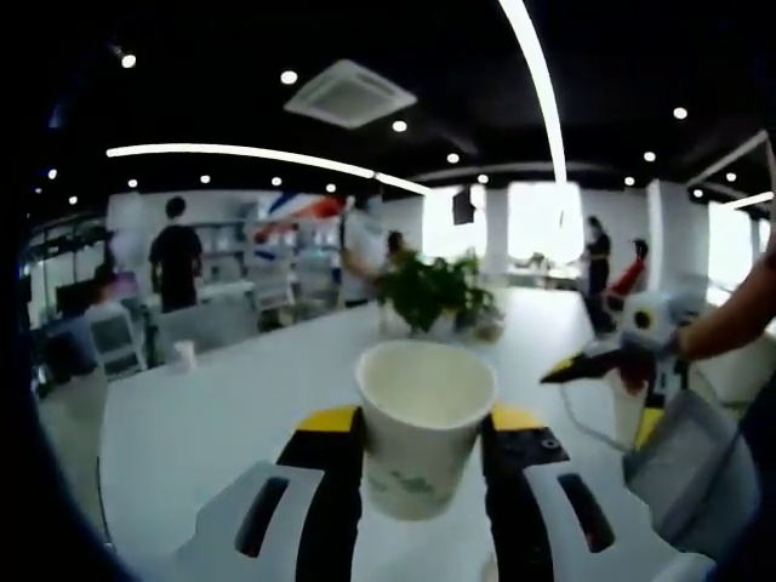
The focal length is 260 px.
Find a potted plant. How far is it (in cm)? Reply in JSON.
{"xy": [438, 291], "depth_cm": 74.8}
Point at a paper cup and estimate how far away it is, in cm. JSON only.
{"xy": [429, 393], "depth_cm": 13.7}
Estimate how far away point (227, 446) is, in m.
0.32
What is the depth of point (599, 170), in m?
3.22
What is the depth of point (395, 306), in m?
0.85
